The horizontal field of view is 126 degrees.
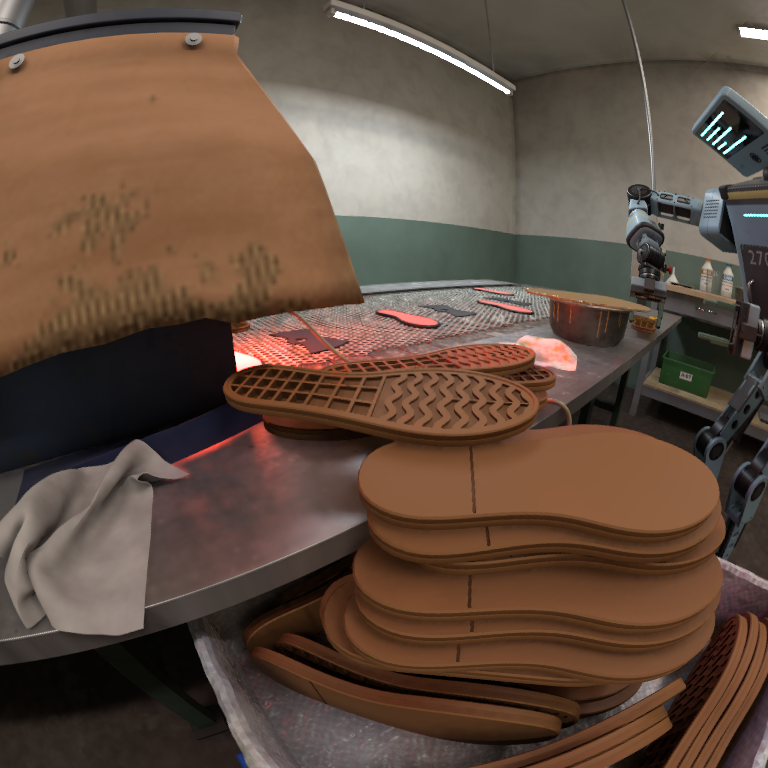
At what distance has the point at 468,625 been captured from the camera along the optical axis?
157mm

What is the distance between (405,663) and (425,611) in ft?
0.112

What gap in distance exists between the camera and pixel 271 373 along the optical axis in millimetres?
309

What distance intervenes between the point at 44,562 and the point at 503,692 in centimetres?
29.7

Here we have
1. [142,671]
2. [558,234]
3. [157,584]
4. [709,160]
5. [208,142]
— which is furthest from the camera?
[558,234]

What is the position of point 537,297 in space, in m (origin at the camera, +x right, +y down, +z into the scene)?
(0.685, -0.386, 1.424)

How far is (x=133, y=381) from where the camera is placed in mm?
282

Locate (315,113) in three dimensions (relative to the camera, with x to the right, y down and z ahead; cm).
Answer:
(-39.2, -154.7, 155.5)

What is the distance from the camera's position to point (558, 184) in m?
2.428

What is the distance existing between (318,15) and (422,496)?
260.7cm

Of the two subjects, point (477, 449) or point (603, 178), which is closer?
point (477, 449)

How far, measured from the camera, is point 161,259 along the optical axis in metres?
0.211

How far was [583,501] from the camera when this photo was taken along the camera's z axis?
0.176 meters

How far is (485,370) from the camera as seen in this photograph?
0.338m

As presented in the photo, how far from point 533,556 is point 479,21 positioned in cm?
305.6

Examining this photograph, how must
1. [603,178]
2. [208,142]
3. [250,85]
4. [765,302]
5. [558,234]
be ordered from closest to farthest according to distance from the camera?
1. [208,142]
2. [250,85]
3. [765,302]
4. [603,178]
5. [558,234]

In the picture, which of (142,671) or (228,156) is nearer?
(228,156)

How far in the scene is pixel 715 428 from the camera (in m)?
0.752

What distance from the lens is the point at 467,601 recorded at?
0.162m

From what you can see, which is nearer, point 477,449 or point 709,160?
point 477,449

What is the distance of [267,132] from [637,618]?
1.475 ft

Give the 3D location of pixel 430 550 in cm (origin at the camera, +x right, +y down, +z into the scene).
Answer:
(2.5, 9.0, 17.3)

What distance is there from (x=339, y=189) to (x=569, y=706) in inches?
86.49
